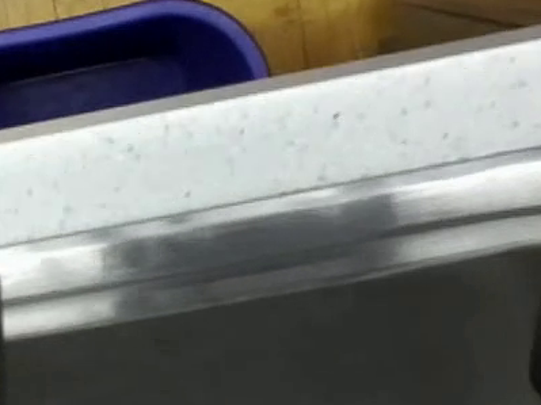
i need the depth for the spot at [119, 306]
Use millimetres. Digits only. 388
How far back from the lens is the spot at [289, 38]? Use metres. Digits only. 1.243
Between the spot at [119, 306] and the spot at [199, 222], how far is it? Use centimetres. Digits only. 4.7
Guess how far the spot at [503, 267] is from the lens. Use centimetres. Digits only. 42.3
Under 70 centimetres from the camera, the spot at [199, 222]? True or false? true
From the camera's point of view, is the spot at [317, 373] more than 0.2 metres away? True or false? true
